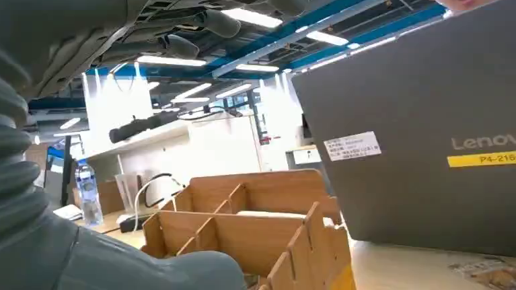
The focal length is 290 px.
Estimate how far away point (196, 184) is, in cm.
35.8
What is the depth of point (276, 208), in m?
0.274
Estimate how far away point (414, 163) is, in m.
0.310
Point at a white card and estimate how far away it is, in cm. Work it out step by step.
Pixel: (358, 145)
Opposite edges: (328, 152), (377, 142)
Span in the image = √((377 − 328)² + (152 − 142)²) = 50 px
Physical span ≈ 6.0 cm
Depth = focal length × physical span ÷ span in the image = 290 × 6.0 ÷ 50 = 34.8 cm
